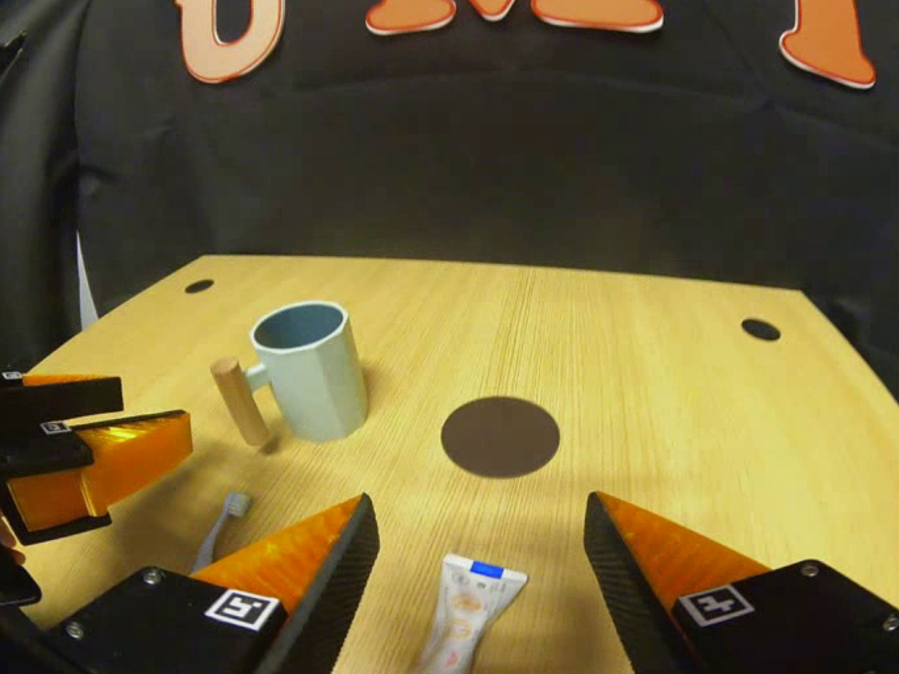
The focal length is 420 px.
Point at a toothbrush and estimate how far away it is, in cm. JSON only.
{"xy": [234, 505], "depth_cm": 26.3}
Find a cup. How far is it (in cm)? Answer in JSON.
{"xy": [310, 371], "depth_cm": 29.6}
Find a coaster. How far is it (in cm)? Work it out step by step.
Location: (501, 436)
Edges: (440, 438), (559, 438)
Apparent size = 559 - 440 = 119 px
True size: about 10.1 cm
Distance from the camera = focal length * true size / apparent size = 420 * 10.1 / 119 = 35.6 cm
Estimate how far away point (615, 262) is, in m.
0.625
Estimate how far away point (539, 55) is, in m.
0.429
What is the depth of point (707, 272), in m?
0.598
